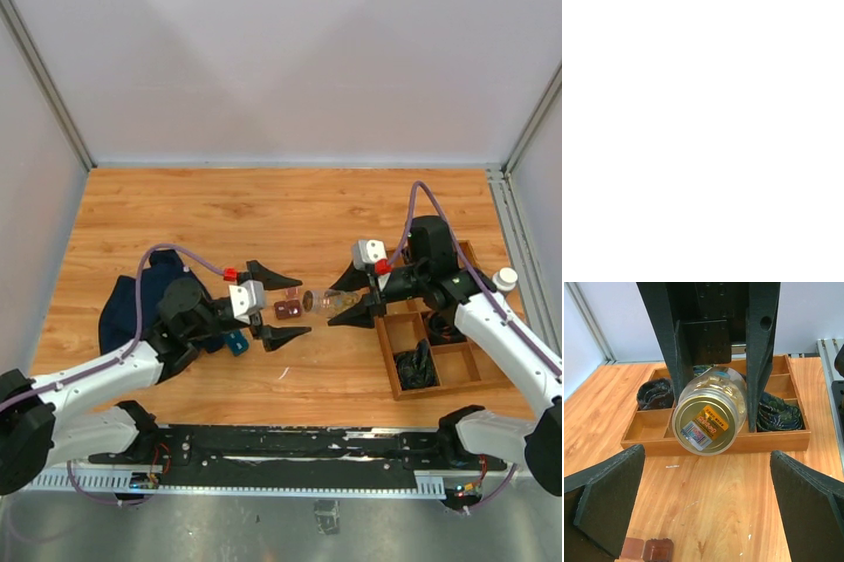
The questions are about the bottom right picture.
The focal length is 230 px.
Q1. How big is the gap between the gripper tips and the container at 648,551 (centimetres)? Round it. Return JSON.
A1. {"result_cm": 24}

